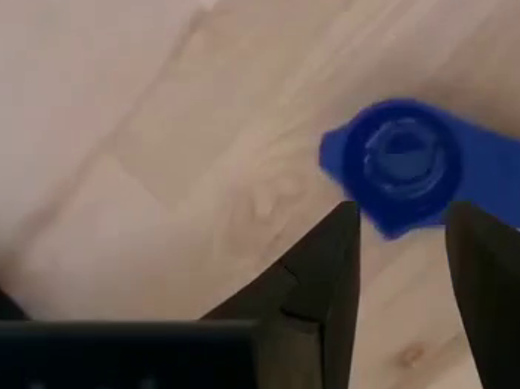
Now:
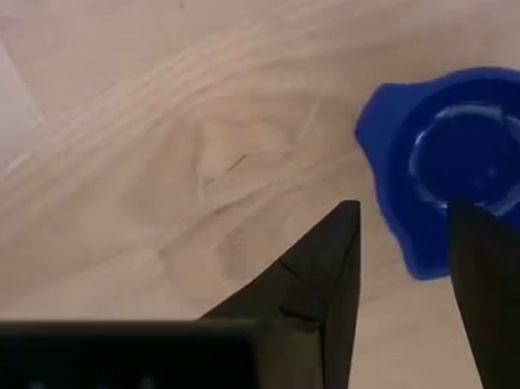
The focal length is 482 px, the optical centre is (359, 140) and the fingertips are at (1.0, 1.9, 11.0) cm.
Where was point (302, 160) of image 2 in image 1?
[310, 192]
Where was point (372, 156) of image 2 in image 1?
[331, 176]
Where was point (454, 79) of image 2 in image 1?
[362, 115]
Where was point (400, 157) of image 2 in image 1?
[353, 171]
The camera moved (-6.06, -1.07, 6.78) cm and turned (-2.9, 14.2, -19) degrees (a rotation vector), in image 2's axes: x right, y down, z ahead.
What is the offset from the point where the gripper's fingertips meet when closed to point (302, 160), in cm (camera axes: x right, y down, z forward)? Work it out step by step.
In image 1: (310, 192)
Lens distortion: small
With the camera's turn undone = (310, 192) rotated by (2.9, -14.2, 19) degrees = (175, 130)
Disparity in x = 175 - 302 = -127 px
Pixels from centre = 175 - 359 = -184 px
Depth = (focal length * move right - pixels from centre * move ahead) / disparity = (482 * (-6.06) - (-184) * 6.78) / (-127) = (-2920.92 - (-1247.52)) / (-127) = -1673.4 / (-127) = 13.2 cm
Right of the camera = (x - centre x) * depth / focal length = (302 - 359) * 13.2 / 482 = -1.6 cm
Down from the camera = (y - centre y) * depth / focal length = (160 - 140) * 13.2 / 482 = 0.5 cm
From the fingertips = (right, down, depth) - fingertips = (-1.6, 0.5, 13.2) - (1.0, 1.9, 11.0) = (-2.6, -1.4, 2.2) cm
Between the fingers? no
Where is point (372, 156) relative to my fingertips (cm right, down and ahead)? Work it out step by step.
In image 1: (331, 176)
Lens distortion: small
With the camera's turn undone = (331, 176) rotated by (2.9, -14.2, 19) degrees = (202, 121)
Disparity in x = 202 - 372 = -170 px
Pixels from centre = 202 - 359 = -157 px
Depth = (focal length * move right - pixels from centre * move ahead) / disparity = (482 * (-6.06) - (-157) * 6.78) / (-170) = (-2920.92 - (-1064.46)) / (-170) = -1856.46 / (-170) = 10.9 cm
Right of the camera = (x - centre x) * depth / focal length = (372 - 359) * 10.9 / 482 = 0.3 cm
Down from the camera = (y - centre y) * depth / focal length = (156 - 140) * 10.9 / 482 = 0.4 cm
From the fingertips = (right, down, depth) - fingertips = (0.3, 0.4, 10.9) - (1.0, 1.9, 11.0) = (-0.7, -1.5, -0.1) cm
Between the fingers? maybe
